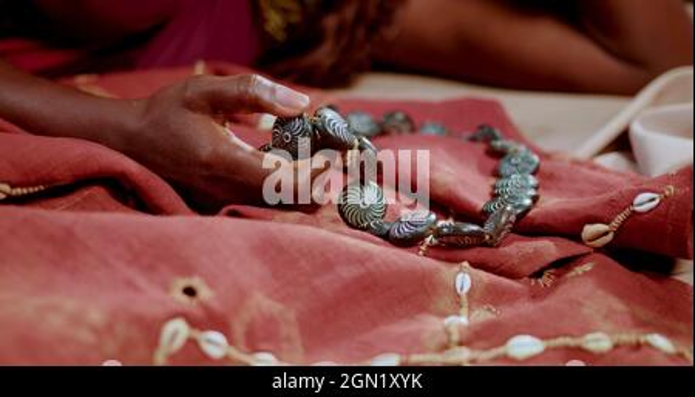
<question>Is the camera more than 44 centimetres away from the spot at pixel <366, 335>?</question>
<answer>Yes.</answer>
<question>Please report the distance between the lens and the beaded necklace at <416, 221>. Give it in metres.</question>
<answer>0.75 metres.</answer>
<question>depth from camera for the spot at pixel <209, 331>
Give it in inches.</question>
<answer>26 inches.</answer>
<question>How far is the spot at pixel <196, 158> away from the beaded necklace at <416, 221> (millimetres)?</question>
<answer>144 millimetres.</answer>
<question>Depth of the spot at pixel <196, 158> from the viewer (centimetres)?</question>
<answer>75 centimetres.</answer>
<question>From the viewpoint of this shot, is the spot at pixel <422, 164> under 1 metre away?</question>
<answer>Yes.</answer>
